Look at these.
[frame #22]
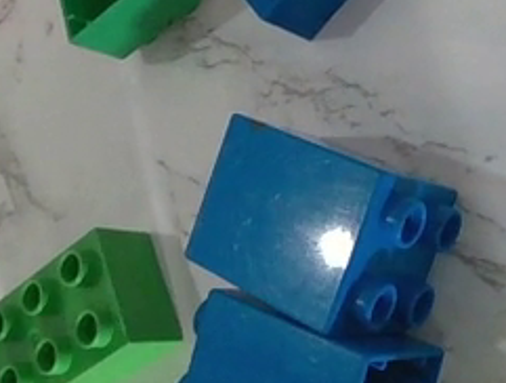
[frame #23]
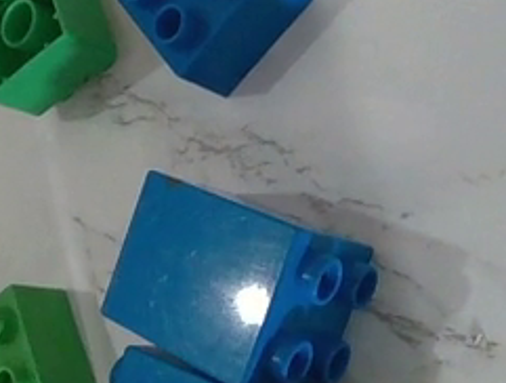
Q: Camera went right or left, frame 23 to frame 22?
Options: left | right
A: left
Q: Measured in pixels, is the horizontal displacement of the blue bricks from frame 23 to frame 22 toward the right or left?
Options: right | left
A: right
